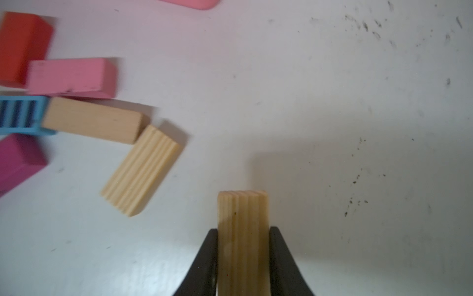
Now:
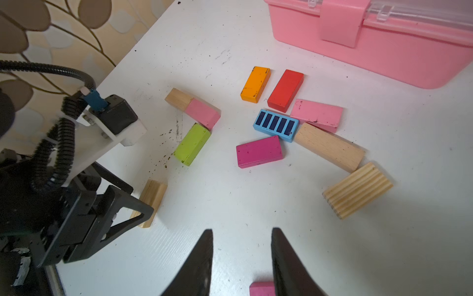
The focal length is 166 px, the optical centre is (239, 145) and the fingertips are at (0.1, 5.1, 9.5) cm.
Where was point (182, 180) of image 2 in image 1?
out of view
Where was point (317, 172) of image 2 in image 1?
[101, 162]
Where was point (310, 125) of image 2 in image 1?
[64, 99]
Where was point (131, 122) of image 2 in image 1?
out of view
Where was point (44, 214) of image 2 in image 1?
out of view
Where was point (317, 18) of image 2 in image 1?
out of view
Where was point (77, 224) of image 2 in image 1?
out of view
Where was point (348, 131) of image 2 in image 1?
[131, 89]
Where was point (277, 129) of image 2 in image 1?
[10, 123]
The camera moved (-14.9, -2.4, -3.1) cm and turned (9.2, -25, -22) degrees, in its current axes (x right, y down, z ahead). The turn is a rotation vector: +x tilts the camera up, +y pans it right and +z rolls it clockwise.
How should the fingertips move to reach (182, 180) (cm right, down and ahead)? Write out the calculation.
Match in image 1: out of view, so can't triangulate
Depth by eye ~ 25.5 cm
Right of the camera ~ -8.7 cm
Down from the camera ~ 5.1 cm
Offset = (right, down, depth) - fingertips = (-8.7, 5.1, 25.5) - (0.1, 5.1, 9.5) = (-8.8, 0.0, 16.0) cm
Would the fingertips close on that exact spot? no
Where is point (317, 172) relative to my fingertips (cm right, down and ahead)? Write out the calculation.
Match in image 1: (101, 162)
Lens distortion: small
Without the rotation = (101, 162) rotated by (-9.2, 25, 22) degrees = (192, 152)
Shift in x = 192 - 317 = -125 px
Pixels from centre = 192 - 239 = -47 px
Depth = (focal length * move right - pixels from centre * move ahead) / shift = (166 * (-14.9) - (-47) * (-3.1)) / (-125) = (-2473.4 - 145.7) / (-125) = -2619.1 / (-125) = 21.0 cm
Right of the camera ~ 9.9 cm
Down from the camera ~ 3.1 cm
Offset = (right, down, depth) - fingertips = (9.9, 3.1, 21.0) - (0.1, 5.1, 9.5) = (9.8, -2.0, 11.5) cm
Would the fingertips close on that exact spot? no
